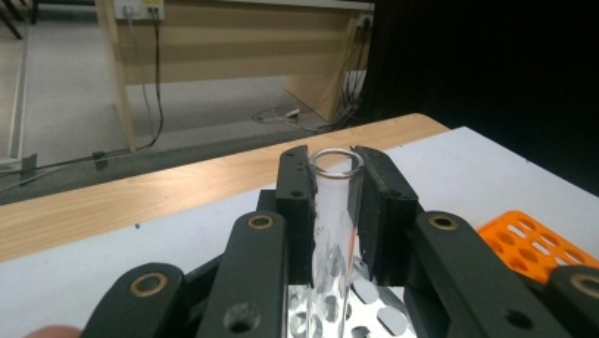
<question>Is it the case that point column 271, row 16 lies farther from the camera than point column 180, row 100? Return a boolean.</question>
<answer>false</answer>
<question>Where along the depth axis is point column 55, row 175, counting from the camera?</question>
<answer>Its depth is about 1.32 m.</answer>
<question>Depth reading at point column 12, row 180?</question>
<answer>Around 1.26 m.</answer>
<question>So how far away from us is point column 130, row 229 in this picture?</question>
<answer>Estimated at 0.30 m.</answer>
